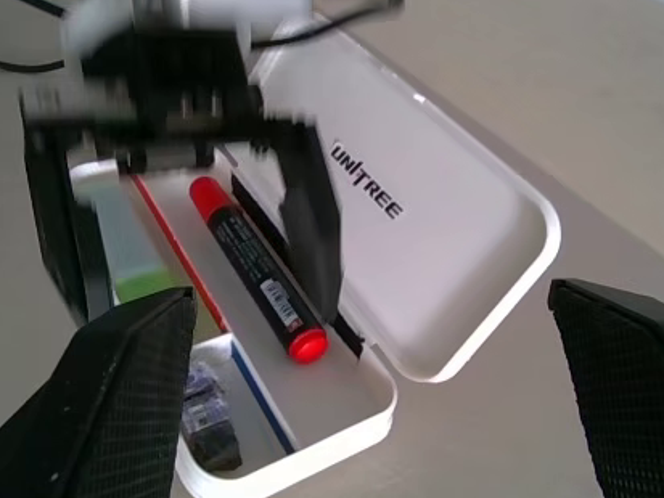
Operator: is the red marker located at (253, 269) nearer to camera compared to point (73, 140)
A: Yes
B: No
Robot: B
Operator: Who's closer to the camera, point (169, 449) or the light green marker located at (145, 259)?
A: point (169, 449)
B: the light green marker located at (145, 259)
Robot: A
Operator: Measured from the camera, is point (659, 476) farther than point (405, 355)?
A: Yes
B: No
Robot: B
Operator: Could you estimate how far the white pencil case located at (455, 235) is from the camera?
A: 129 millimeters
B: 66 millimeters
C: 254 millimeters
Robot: C
